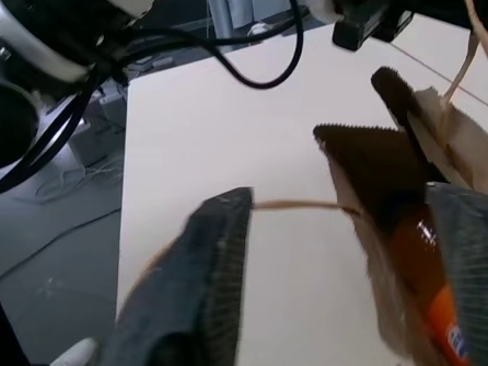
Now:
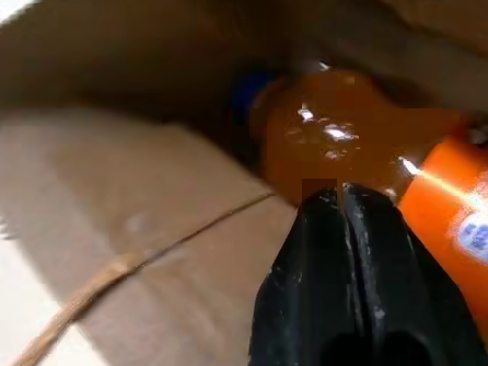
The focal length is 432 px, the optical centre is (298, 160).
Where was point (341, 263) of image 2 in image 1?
on the gripper
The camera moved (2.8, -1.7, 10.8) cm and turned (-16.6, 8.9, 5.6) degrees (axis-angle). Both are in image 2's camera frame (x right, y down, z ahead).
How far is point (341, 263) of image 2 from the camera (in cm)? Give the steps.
In image 1: it moves with the camera, so can't triangulate
Depth by eye ≈ 6.6 cm
